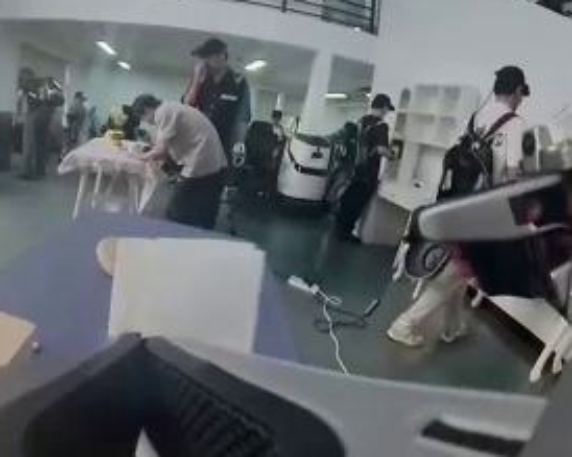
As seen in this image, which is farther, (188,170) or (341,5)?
(341,5)

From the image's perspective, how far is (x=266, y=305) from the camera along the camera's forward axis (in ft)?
2.496

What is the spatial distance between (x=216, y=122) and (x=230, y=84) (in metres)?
0.331

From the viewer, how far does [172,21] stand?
3918 mm

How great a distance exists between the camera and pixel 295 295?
2.647m

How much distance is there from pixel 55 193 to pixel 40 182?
0.485m

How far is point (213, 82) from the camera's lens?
231.1cm

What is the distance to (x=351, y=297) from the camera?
9.229 feet

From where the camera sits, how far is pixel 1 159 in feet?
10.233

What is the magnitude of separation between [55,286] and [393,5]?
5873 mm

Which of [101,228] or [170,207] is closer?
[101,228]

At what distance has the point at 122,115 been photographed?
89.19 inches

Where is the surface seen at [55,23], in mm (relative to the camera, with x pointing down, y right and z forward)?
(-3345, -3406, 3392)

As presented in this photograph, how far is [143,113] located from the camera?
1.995 meters

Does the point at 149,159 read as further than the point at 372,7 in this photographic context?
No

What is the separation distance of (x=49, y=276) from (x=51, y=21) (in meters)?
5.251

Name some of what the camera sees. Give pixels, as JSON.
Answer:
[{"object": "tissue", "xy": [186, 289]}]

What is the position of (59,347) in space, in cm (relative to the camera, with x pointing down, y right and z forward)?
(21.2, -34.2, 40.6)
